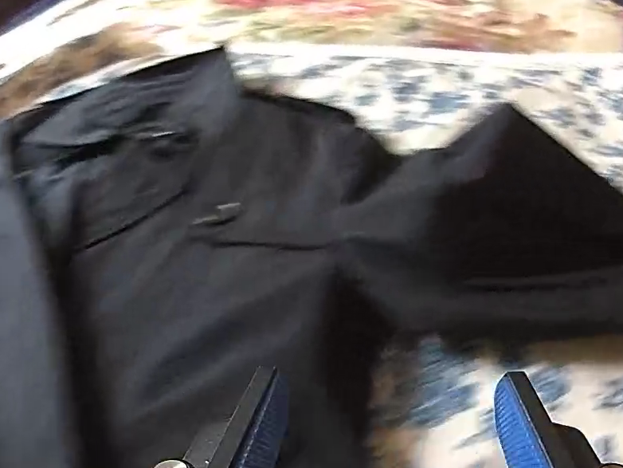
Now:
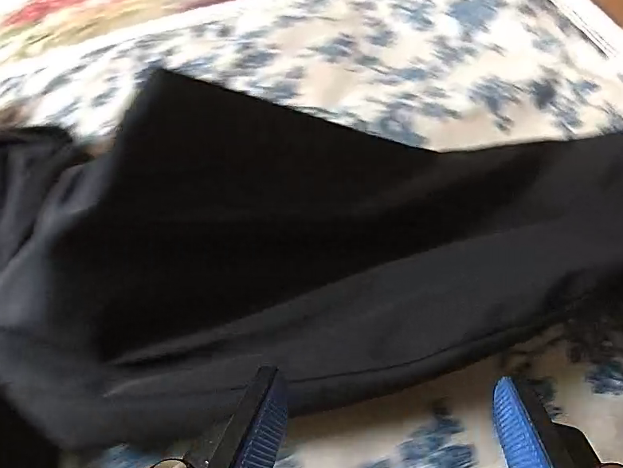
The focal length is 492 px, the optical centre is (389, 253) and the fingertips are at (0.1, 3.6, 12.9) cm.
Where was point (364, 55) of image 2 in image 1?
[583, 128]
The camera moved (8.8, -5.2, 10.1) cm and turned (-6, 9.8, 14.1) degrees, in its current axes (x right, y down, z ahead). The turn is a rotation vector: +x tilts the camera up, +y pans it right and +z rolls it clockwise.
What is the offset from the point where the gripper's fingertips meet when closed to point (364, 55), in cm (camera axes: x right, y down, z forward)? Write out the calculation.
Match in image 1: (583, 128)
Lens distortion: too large to triangulate
Depth by eye: about 33.1 cm
Right of the camera: about -1.8 cm
Down from the camera: about -14.1 cm
Offset = (right, down, depth) - fingertips = (-1.8, -14.1, 33.1) - (0.1, 3.6, 12.9) = (-1.9, -17.7, 20.2) cm
Between the fingers? no
